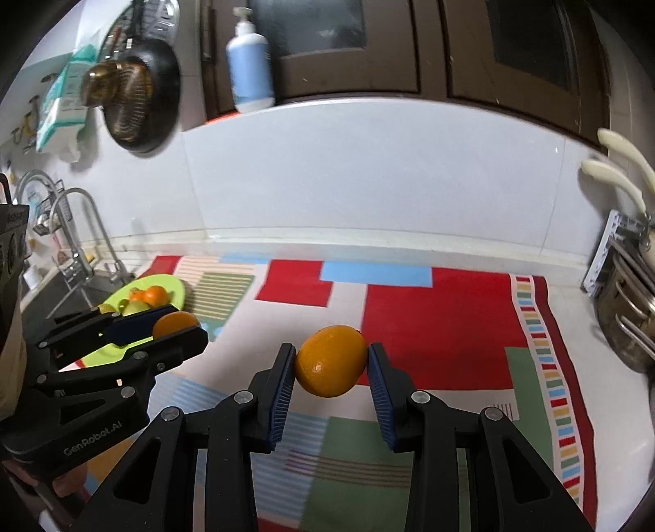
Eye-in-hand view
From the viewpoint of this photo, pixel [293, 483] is 15cm away.
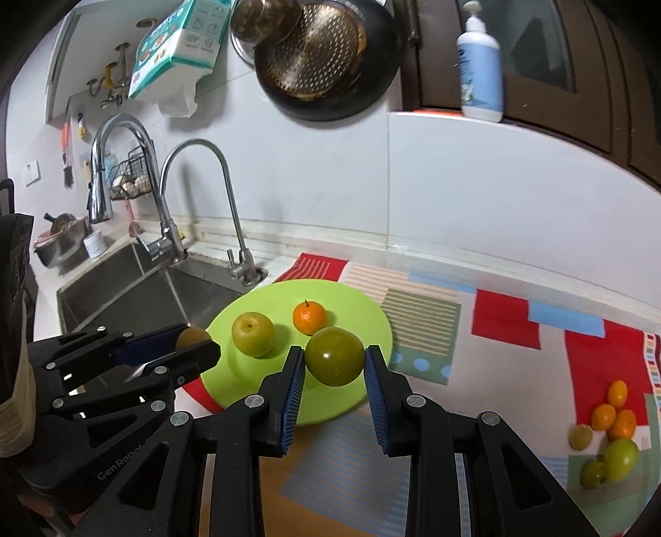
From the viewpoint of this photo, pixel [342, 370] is 11cm away.
